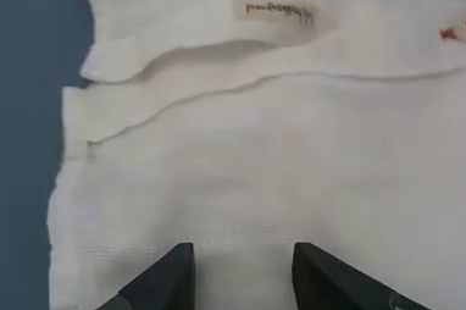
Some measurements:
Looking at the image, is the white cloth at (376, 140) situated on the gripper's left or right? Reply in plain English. Measured against the claw, the white cloth at (376, 140) lies right.
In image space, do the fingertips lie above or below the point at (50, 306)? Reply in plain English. The fingertips appear above the point at (50, 306) in the camera image.
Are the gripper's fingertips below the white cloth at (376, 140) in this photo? Yes.
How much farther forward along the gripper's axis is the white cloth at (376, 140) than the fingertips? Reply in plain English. Measured along the approach axis, the fingertips are short of the white cloth at (376, 140) by 1.4 inches.
